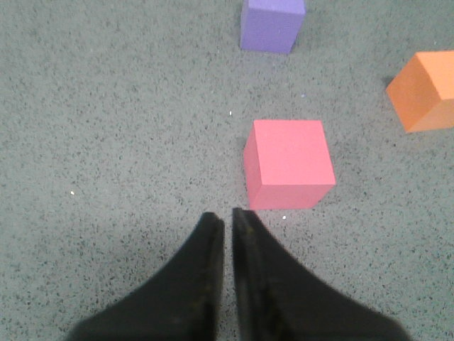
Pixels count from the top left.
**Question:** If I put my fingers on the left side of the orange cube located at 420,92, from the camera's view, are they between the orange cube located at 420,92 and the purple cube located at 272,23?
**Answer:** yes

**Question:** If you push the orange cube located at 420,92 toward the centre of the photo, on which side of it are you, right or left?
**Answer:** right

